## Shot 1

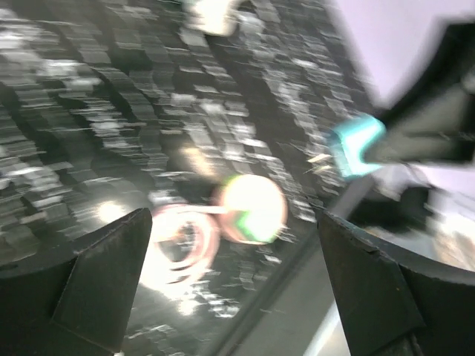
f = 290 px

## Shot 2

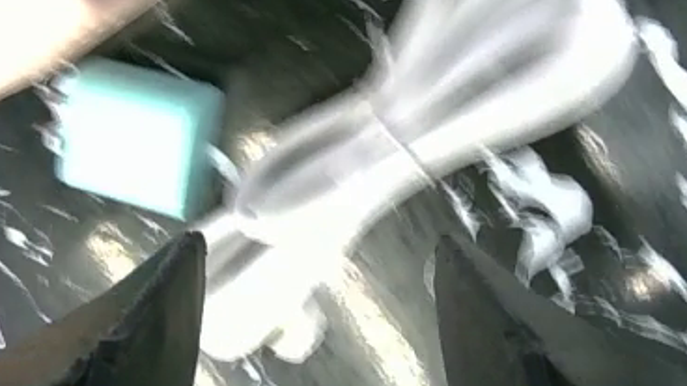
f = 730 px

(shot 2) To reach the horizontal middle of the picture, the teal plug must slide right.
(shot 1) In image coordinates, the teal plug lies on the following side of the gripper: right.
